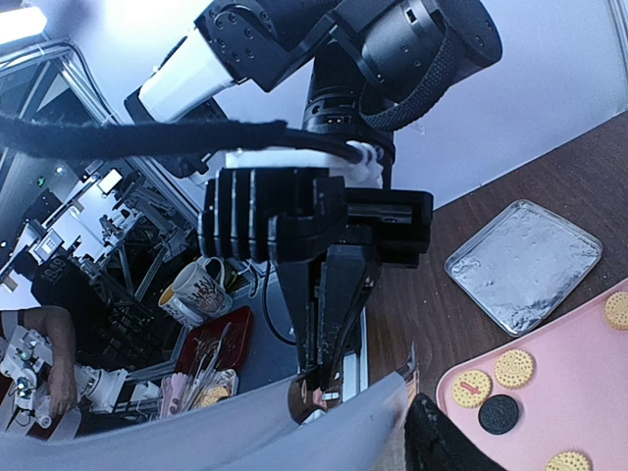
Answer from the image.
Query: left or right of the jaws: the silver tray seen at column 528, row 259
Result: Right
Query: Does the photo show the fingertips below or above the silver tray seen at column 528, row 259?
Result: Below
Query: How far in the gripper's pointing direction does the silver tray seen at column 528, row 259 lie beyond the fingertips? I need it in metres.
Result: 0.299m
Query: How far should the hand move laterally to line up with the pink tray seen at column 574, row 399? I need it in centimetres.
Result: Right by 26.5cm
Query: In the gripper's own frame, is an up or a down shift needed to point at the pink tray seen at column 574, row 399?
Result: Down
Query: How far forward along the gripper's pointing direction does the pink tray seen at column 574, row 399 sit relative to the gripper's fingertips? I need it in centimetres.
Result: 9.4cm
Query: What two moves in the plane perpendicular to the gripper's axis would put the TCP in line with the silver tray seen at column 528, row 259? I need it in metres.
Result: Right by 0.296m, down by 0.112m
